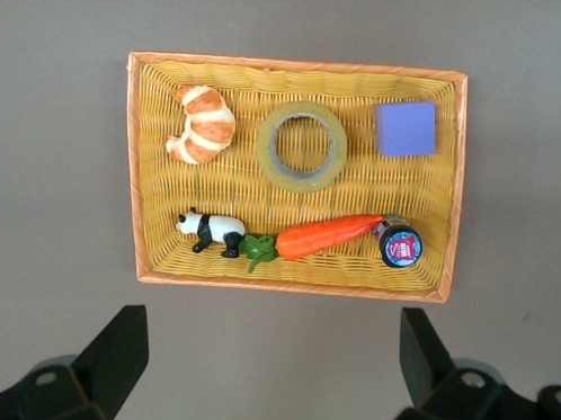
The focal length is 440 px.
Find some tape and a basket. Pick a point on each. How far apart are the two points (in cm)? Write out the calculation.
Tape: at (293, 180), depth ≈ 53.4 cm
Basket: at (416, 187), depth ≈ 57.7 cm
Offset in the image plane ≈ 16.2 cm
Depth offset = 57.7 − 53.4 = 4.3 cm
Distance = √(offset in the image plane² + depth offset²) = √(16.2² + 4.3²) = 16.8 cm
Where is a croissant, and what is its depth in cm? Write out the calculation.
Pixel: (208, 131)
Edge pixels: (196, 163), (208, 86)
Size in pixels = √((208 − 196)² + (163 − 86)²) = 78 px
Real size ≈ 9.5 cm
Depth = focal length × real size / size in pixels = 440 × 9.5 / 78 = 53.6 cm
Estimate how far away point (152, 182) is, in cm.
55.4
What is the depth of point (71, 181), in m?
0.596
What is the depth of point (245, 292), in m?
0.618
